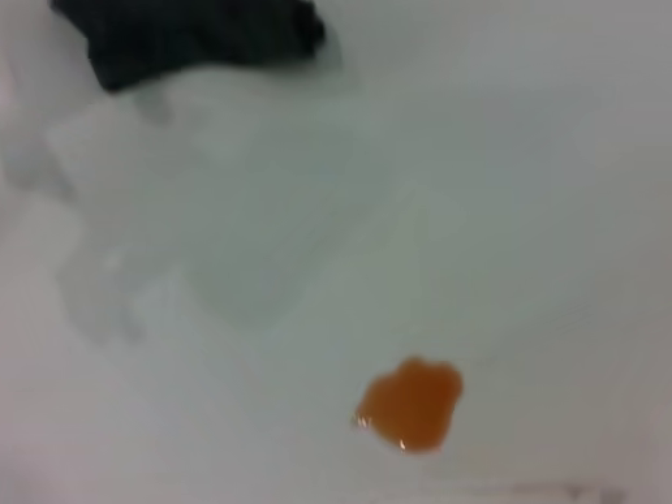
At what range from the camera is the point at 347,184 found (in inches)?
14.37

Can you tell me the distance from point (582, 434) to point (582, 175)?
0.117 meters

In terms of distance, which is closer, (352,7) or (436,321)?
(436,321)

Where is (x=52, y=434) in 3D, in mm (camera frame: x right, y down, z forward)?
(-116, 75, 329)

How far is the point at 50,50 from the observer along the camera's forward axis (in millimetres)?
437

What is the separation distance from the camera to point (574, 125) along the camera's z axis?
0.362m

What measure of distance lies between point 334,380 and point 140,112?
0.586 ft

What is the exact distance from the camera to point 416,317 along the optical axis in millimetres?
328

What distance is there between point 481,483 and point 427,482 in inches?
0.78

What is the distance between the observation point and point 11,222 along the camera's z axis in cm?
38.4

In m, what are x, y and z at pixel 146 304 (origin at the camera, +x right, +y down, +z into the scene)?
(-0.084, 0.023, 0.351)

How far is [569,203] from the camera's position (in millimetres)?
342

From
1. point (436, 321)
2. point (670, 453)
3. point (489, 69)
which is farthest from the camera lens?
point (489, 69)

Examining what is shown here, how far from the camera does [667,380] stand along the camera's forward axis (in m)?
0.299

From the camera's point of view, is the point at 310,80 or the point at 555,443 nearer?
the point at 555,443

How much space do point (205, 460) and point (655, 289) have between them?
0.193m

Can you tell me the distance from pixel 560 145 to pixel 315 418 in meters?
0.165

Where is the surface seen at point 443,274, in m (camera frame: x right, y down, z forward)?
(0.046, 0.009, 0.335)

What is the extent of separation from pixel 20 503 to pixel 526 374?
20.7cm

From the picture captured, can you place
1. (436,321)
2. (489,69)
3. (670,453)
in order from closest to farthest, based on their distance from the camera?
(670,453) < (436,321) < (489,69)

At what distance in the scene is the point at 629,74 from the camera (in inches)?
14.59

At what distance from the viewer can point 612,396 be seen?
30.0 centimetres
